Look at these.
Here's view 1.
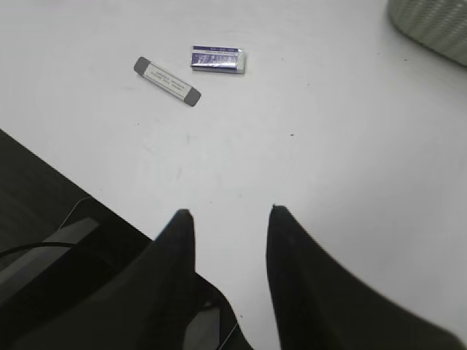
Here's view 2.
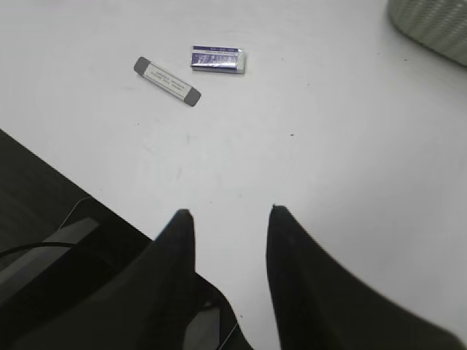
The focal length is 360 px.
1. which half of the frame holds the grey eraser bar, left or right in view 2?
Left.
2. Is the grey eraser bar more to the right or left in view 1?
Left.
